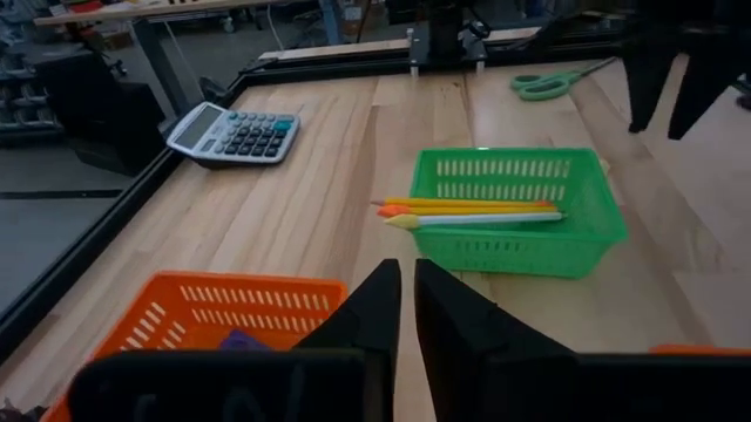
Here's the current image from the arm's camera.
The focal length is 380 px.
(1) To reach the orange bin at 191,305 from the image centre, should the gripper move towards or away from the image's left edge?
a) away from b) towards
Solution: b) towards
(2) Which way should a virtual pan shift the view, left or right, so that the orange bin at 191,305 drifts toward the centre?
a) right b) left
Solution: b) left
